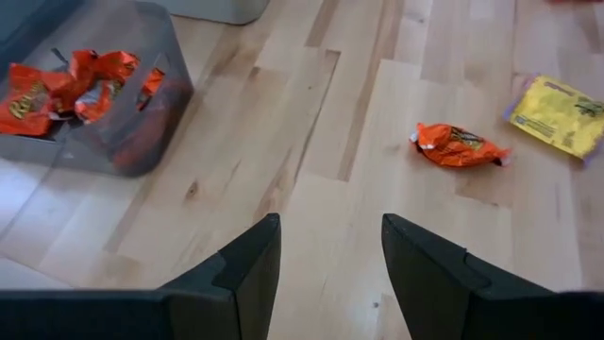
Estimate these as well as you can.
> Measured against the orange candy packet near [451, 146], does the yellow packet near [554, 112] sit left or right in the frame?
right
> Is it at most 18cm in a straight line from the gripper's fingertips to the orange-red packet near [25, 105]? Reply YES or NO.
NO
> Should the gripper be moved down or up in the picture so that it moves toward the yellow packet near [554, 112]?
up
